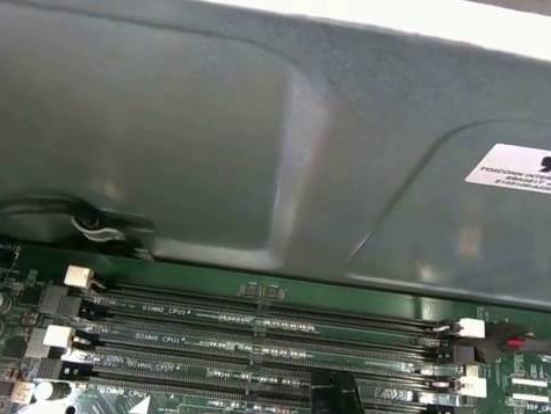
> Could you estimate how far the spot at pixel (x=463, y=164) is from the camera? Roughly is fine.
9 centimeters
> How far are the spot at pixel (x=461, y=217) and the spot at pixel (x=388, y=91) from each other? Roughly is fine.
6 centimeters
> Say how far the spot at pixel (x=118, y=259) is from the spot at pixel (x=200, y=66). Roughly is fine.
13 centimeters
